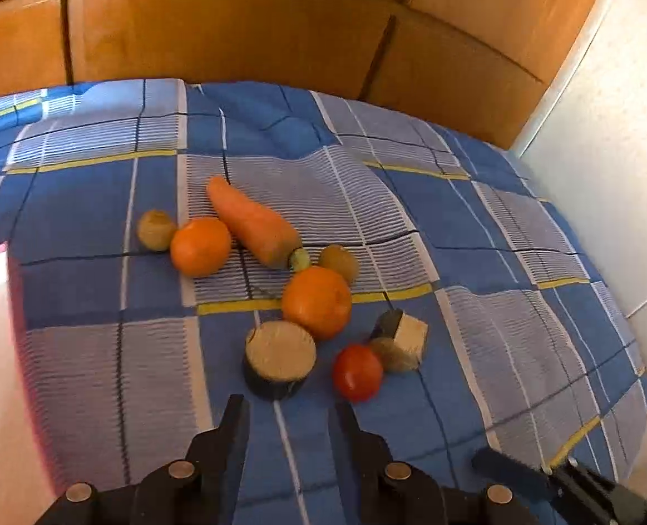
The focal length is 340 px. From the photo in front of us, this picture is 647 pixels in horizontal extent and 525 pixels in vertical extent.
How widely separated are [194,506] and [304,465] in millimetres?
101

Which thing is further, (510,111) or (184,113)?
(510,111)

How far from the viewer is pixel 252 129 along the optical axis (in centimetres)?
30.9

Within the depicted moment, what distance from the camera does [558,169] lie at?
544 millimetres

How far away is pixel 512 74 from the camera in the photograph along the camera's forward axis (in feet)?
1.558

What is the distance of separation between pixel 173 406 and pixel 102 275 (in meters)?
0.096

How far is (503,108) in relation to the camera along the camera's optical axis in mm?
537

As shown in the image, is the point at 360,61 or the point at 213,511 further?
the point at 360,61

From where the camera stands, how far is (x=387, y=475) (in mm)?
71

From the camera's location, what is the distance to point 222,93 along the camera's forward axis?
0.334m

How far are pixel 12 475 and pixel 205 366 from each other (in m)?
0.122

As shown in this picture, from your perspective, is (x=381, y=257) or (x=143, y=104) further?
(x=143, y=104)

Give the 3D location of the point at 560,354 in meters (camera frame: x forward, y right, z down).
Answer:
(0.258, 0.227, 0.075)

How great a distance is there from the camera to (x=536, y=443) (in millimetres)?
182

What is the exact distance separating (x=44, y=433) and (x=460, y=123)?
663mm

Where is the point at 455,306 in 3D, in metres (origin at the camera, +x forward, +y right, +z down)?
(0.233, 0.096, 0.029)

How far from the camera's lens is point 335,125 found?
0.361 meters

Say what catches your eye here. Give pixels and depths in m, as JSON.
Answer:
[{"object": "dark-skinned round vegetable slice", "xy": [280, 359], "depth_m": 0.154}, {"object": "blue checked cloth", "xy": [485, 239], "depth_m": 0.328}]
